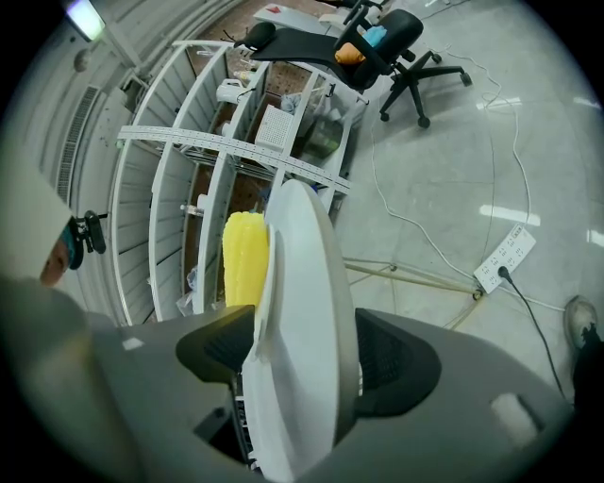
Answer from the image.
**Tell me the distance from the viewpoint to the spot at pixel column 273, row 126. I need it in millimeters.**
It's roughly 849 mm from the lens.

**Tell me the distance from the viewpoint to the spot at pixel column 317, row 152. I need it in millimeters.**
It's roughly 1153 mm from the lens.

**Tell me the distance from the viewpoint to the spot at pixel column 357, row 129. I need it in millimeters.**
It's roughly 1127 mm from the lens.

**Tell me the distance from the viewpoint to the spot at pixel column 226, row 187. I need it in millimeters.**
It's roughly 1153 mm from the lens.

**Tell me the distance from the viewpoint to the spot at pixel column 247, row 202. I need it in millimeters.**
It's roughly 1463 mm from the lens.

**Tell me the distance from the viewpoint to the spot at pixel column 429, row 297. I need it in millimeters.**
It's roughly 439 mm from the lens.

